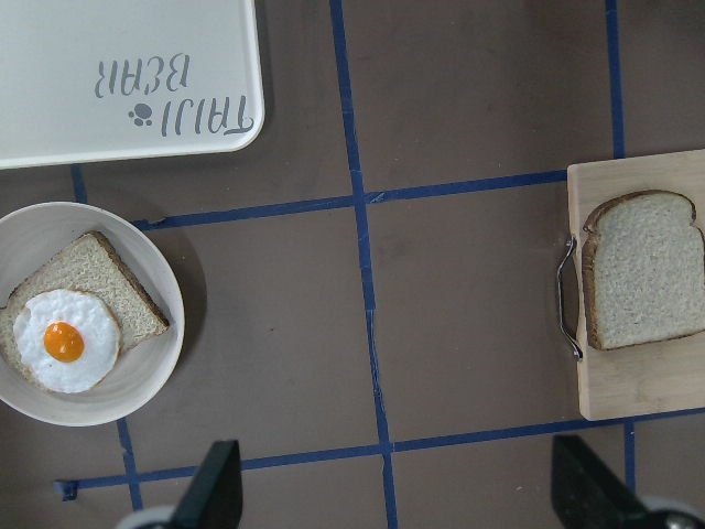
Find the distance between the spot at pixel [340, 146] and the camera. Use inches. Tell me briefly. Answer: Its depth is about 17.7 inches.
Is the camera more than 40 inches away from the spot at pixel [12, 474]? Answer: no
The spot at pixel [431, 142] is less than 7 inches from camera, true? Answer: no
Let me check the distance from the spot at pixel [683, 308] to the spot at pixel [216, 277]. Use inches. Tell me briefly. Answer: Looks like 16.4 inches.
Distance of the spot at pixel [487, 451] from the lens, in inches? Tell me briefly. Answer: Somewhere near 19.4 inches.
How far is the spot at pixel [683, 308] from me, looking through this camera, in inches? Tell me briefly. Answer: Looks like 17.8 inches.
